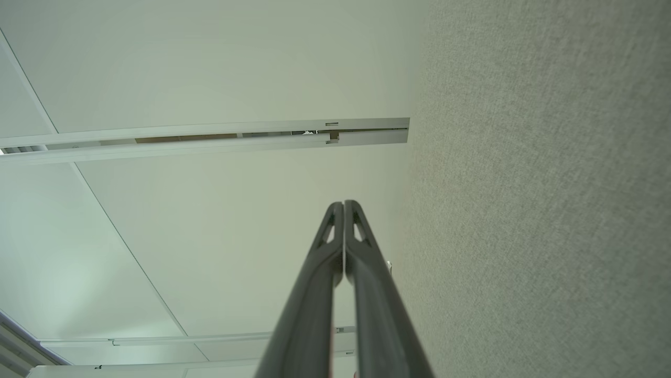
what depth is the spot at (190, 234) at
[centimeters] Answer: 85.7 centimeters.
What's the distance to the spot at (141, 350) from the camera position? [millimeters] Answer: 1210 millimeters.
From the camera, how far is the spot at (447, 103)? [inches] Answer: 10.5 inches.
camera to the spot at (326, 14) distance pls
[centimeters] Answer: 57.7 centimeters.
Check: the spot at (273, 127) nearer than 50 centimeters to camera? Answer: No.
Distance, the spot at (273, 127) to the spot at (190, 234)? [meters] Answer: 0.474 meters.
